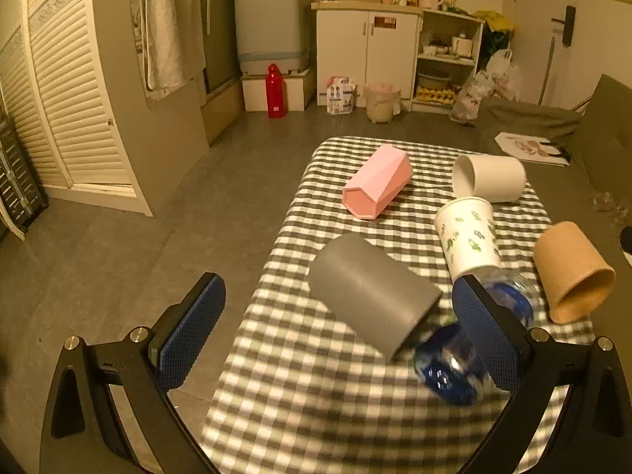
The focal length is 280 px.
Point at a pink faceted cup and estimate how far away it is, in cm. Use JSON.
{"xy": [377, 182], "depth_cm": 32.7}
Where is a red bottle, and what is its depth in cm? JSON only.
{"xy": [275, 92], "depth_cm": 175.2}
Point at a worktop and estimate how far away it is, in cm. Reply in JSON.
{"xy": [303, 393], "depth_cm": 18.1}
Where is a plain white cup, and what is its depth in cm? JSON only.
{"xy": [490, 178], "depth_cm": 32.9}
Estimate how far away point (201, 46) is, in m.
1.185
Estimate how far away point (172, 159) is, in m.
1.172
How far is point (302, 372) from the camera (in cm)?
19.6
